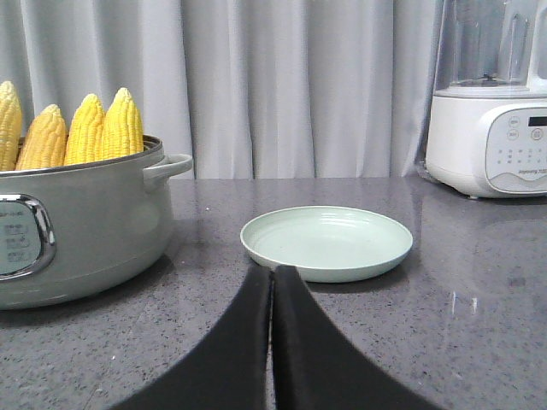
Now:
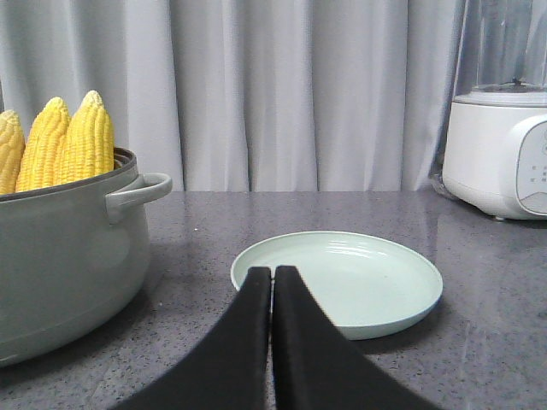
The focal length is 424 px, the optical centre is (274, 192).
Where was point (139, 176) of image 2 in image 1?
[165, 157]
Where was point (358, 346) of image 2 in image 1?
[342, 287]
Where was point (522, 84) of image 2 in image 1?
[493, 79]
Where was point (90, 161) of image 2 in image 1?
[125, 145]
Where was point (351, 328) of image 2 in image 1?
[335, 270]
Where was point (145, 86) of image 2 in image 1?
[159, 84]
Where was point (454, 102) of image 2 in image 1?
[434, 96]
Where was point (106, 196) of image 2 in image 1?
[142, 170]
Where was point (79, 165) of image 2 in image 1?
[117, 147]
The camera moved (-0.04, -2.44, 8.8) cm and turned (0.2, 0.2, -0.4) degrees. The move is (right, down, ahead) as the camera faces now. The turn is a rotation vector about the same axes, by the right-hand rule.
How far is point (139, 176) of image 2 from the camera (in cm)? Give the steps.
In image 1: (165, 157)
Lens distortion: small
With the camera's turn undone = (165, 157) rotated by (-0.2, -0.2, 0.4) degrees = (164, 158)
Disparity in x = 164 - 139 = 25 px
Pixels from centre = 164 - 274 = -110 px
Depth = (focal length · move right - pixels from centre · move ahead) / disparity = (424 · (-0.04) - (-110) · 8.8) / 25 = (-16.96 - (-968)) / 25 = 951.04 / 25 = 38.0 cm
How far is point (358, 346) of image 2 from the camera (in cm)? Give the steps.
In image 1: (342, 287)
Lens distortion: small
With the camera's turn undone = (342, 287) rotated by (-0.2, -0.2, 0.4) degrees = (340, 289)
Disparity in y = 289 - 346 = -57 px
Pixels from centre = 289 - 192 = 97 px
Depth = (focal length · move down - pixels from centre · move ahead) / disparity = (424 · (-2.44) - 97 · 8.8) / (-57) = (-1034.56 - 853.6) / (-57) = -1888.16 / (-57) = 33.1 cm
